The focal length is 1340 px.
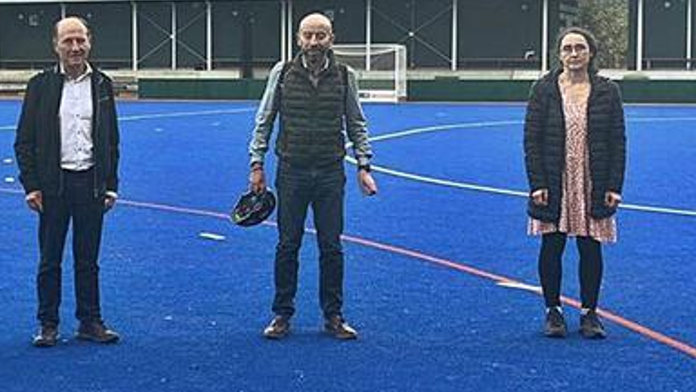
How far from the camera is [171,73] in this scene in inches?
2053

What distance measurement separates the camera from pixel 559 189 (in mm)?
8008

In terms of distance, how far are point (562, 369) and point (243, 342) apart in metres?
1.77

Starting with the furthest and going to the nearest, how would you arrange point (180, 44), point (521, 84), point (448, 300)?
point (180, 44) → point (521, 84) → point (448, 300)

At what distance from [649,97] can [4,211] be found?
3424cm

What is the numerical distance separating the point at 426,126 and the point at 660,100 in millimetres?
16481

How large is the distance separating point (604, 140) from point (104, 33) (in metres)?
47.9

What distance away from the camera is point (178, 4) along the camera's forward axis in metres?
53.0

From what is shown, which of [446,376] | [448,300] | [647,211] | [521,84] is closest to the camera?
[446,376]

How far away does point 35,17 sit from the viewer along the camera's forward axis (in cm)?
5394

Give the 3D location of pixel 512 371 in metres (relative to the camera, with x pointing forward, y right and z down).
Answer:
(7.03, 0.84, 0.90)

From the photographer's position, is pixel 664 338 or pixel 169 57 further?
pixel 169 57

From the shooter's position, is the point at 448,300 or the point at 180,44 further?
the point at 180,44

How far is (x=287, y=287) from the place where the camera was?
7.77 metres

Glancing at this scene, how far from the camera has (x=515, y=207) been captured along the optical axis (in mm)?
14338

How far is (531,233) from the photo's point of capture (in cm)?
818

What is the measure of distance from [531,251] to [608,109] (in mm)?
3492

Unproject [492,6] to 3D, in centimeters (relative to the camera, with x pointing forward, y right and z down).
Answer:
(5064, 533, -707)

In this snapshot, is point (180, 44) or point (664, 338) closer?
point (664, 338)

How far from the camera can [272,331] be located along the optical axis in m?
7.68

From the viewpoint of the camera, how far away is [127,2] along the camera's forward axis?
53357 millimetres

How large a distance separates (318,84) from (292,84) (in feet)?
0.50

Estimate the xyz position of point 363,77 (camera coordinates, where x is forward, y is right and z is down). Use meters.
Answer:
(46.14, 0.51, -4.08)
